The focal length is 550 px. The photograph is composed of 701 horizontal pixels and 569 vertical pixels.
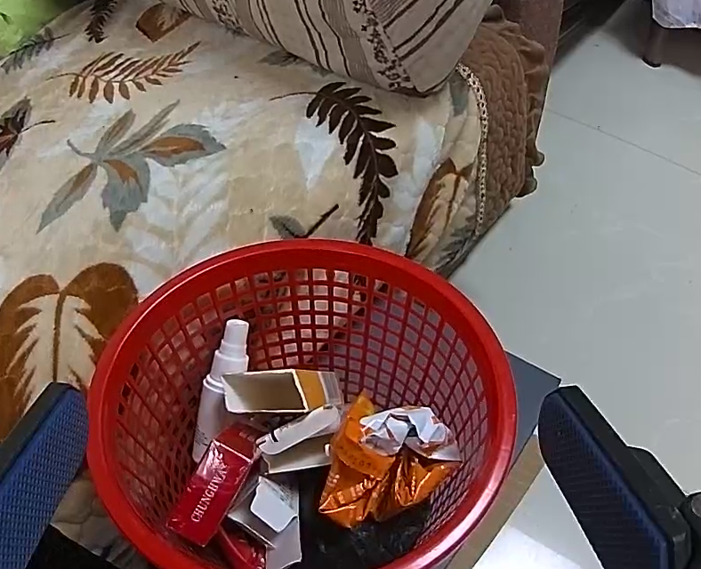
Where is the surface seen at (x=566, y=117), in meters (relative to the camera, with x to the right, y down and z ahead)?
(0.549, -0.406, 1.253)

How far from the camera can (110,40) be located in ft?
1.963

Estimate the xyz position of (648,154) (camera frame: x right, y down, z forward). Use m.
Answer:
(0.726, -0.294, 1.150)

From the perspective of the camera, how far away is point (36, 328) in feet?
0.948

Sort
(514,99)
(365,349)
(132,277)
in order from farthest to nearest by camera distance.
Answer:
(514,99) → (365,349) → (132,277)

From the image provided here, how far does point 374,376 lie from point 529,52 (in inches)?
16.59

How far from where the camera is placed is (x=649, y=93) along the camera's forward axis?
136.6 cm

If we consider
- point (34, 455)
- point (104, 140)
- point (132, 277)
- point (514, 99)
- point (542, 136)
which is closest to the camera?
point (34, 455)

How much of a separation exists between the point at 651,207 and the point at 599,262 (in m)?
0.237

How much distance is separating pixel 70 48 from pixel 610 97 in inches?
52.76

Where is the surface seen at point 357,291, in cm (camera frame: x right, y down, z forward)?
(0.4, 0.4, 33.3)

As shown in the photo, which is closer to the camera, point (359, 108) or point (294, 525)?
point (294, 525)

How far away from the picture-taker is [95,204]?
360 millimetres

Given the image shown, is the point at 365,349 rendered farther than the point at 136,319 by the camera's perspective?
Yes

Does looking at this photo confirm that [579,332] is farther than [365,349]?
Yes

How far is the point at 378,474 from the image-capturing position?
26.8 centimetres

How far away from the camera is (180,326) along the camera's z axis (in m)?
0.309

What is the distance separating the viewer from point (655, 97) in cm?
134.8

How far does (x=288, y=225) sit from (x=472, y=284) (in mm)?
579

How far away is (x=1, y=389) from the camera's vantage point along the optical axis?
0.864 feet

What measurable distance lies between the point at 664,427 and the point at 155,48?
0.864 metres

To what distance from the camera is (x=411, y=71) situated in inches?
16.84

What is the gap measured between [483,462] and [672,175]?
45.23 inches
